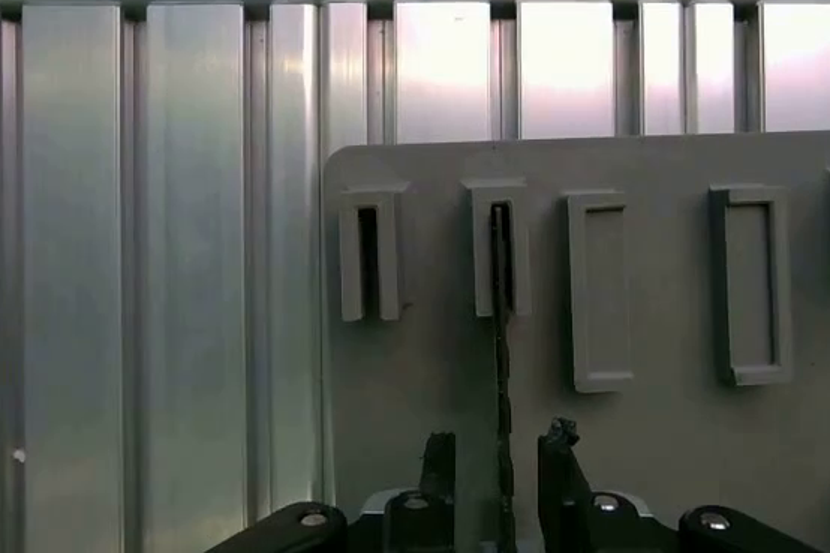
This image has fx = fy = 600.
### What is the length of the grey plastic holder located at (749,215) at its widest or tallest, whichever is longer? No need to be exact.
6 centimetres

